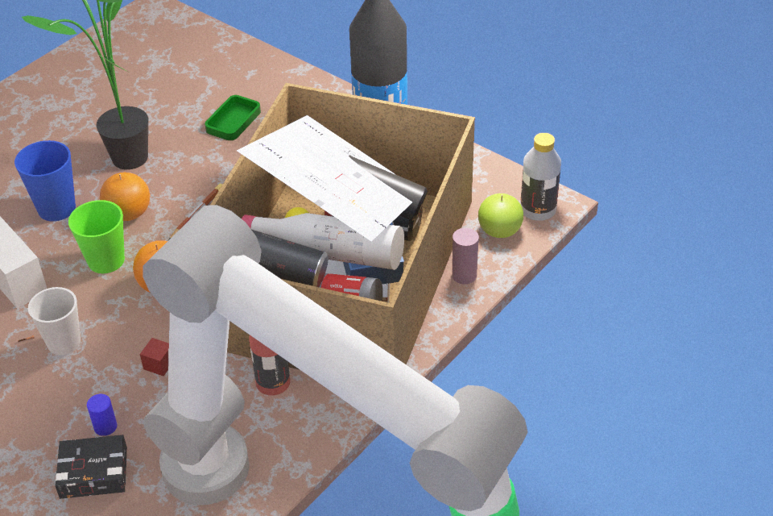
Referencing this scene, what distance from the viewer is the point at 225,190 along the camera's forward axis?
1732 millimetres

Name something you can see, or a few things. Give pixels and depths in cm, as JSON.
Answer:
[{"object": "pencil", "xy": [204, 202], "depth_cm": 194.7}, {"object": "cylinder", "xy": [465, 255], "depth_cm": 178.3}]

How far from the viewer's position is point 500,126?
3.502m

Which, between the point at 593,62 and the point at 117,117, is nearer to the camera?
the point at 117,117

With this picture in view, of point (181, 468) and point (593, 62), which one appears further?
point (593, 62)

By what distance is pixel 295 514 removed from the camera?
1.568m

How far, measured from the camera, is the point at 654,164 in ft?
11.067

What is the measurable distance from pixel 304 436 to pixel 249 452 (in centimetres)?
7.6

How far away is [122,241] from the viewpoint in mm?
1840

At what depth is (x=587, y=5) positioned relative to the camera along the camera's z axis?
154.43 inches

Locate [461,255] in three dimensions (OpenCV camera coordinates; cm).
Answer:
(10.9, -0.4, 178.3)

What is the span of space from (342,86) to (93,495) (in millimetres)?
898

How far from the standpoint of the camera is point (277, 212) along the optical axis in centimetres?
193.8

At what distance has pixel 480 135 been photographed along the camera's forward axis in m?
3.473

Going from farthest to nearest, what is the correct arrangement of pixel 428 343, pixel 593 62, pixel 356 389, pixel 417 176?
1. pixel 593 62
2. pixel 417 176
3. pixel 428 343
4. pixel 356 389

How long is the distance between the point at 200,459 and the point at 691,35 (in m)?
2.746

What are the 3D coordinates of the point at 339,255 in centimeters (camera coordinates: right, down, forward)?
(-6.5, -0.4, 169.9)

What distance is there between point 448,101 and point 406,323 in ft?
6.581
